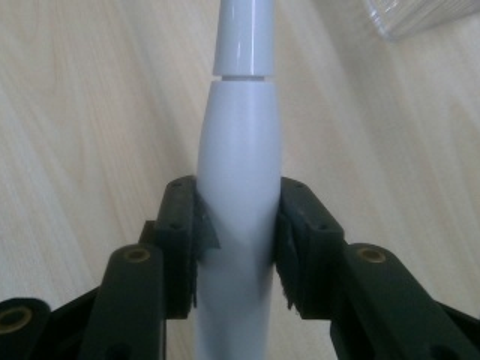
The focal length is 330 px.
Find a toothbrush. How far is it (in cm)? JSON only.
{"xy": [240, 141], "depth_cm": 8.3}
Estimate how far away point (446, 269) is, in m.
0.162
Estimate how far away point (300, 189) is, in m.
0.095
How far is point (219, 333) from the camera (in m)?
0.097
